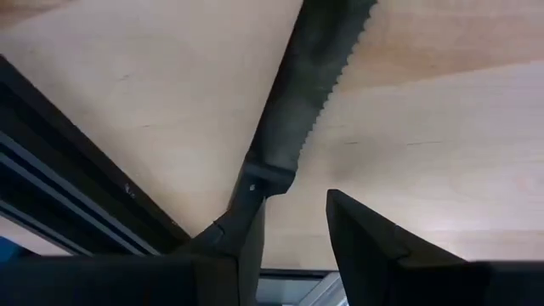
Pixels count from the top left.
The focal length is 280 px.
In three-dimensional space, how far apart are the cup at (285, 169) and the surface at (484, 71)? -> I can't find the cup in this picture.
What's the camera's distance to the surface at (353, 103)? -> Depth: 0.086 m.
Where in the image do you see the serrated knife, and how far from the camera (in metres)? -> (310, 85), 0.080 m
